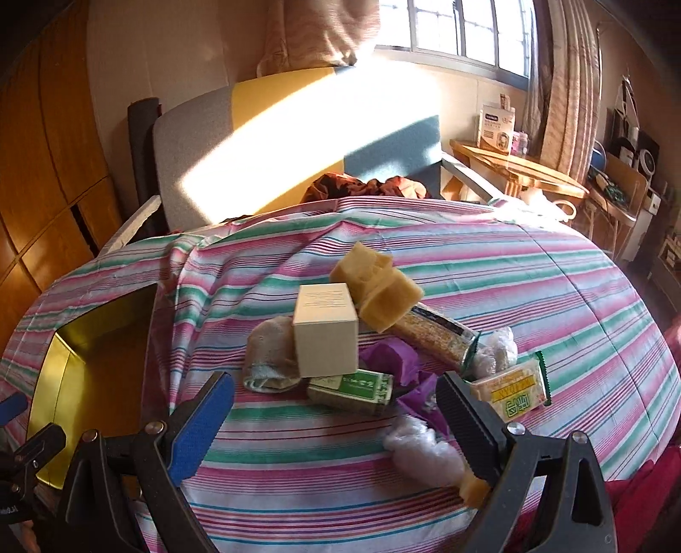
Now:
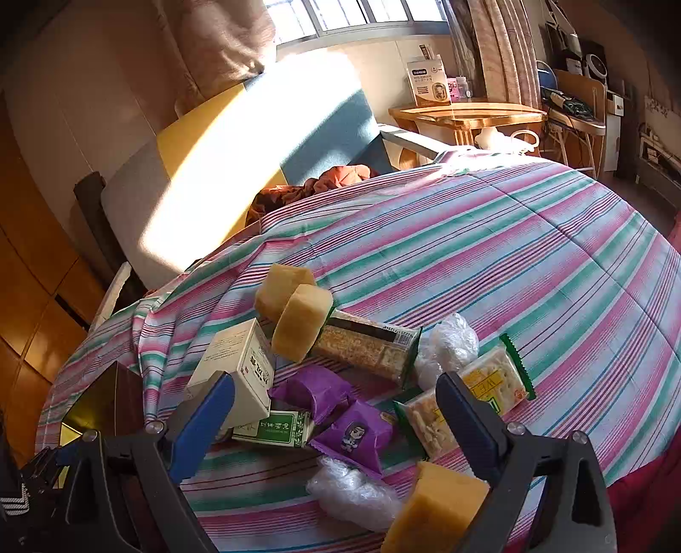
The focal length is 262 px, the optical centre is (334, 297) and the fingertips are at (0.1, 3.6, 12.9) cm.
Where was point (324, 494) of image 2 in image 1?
[402, 449]
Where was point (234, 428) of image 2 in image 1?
[312, 378]
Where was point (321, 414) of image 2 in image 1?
[405, 379]
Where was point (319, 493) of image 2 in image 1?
[397, 447]
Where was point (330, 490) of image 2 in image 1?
[409, 444]
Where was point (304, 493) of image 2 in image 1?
[380, 448]
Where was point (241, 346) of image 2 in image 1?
[345, 302]
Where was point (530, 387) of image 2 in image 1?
[549, 395]
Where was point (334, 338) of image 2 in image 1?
[411, 320]
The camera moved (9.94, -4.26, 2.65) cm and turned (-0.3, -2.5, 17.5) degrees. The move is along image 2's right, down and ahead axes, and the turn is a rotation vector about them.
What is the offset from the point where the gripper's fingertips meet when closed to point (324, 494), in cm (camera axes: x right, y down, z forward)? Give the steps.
Match in image 1: (402, 449)
Lens distortion: too large to triangulate
Estimated depth ≈ 13.9 cm
Right of the camera ≈ -0.7 cm
Down from the camera ≈ 13.3 cm
From the fingertips = (right, down, depth) − fingertips = (-0.7, 13.3, 13.9) − (0.1, 3.6, 12.9) = (-0.8, 9.7, 1.0) cm
Would the fingertips close on that exact spot? no
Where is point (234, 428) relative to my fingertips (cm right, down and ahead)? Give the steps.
Match in image 1: (312, 378)
Lens distortion: too large to triangulate
Estimated depth ≈ 19.5 cm
Right of the camera ≈ -8.7 cm
Down from the camera ≈ 11.4 cm
From the fingertips = (right, down, depth) − fingertips = (-8.7, 11.4, 19.5) − (0.1, 3.6, 12.9) = (-8.8, 7.8, 6.6) cm
Would the fingertips close on that exact spot? no
